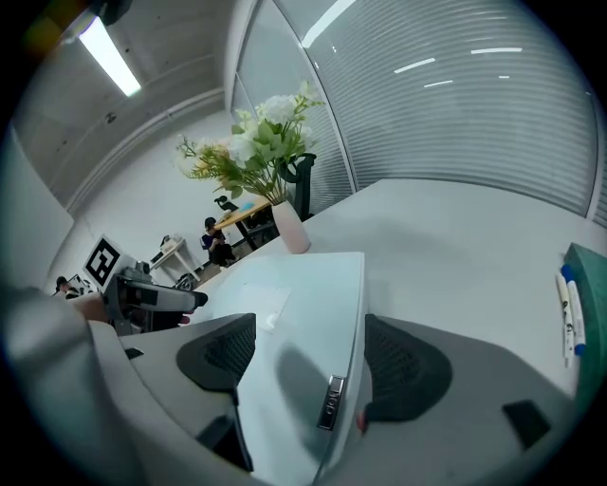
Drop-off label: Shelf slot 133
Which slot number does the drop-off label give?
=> The label gives slot number 133.
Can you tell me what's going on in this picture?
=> A wide-angle view from a gripper shows its two dark fingers over a pale, flat object on a white table, with a vase of flowers, some markers and people in the background of a room with blinds.
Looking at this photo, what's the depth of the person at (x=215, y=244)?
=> Around 6.3 ft
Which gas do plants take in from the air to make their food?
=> Carbon dioxide
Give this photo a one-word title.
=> Workspace
